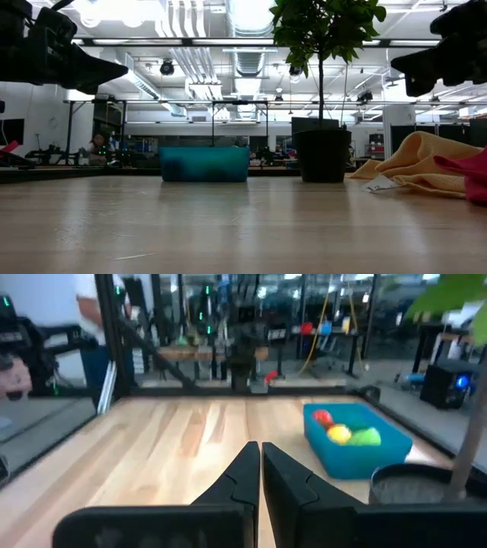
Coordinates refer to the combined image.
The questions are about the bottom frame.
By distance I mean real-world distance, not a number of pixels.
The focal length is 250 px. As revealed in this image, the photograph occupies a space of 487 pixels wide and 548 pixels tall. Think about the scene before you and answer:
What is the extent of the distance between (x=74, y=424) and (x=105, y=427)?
0.273 ft

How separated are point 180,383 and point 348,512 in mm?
773

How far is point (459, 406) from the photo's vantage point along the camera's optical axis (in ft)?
9.820

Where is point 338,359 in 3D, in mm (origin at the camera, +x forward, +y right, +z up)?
(4747, 1851, 966)

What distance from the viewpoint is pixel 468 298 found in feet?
0.415

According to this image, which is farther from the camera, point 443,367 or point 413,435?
point 443,367

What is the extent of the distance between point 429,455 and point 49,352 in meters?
1.018

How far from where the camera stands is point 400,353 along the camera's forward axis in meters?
4.725

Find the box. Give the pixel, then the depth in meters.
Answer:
[354,448], 0.367 meters

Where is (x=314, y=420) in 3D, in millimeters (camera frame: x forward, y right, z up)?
(457, 133, -18)

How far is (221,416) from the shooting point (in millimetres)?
620

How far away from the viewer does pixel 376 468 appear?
378 mm

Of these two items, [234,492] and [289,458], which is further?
[289,458]

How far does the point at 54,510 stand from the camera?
31.9 cm

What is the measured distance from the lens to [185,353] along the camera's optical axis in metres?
1.707

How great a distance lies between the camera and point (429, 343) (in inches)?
154.86

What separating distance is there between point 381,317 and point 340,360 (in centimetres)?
99.9

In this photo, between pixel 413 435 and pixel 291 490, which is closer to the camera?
pixel 291 490
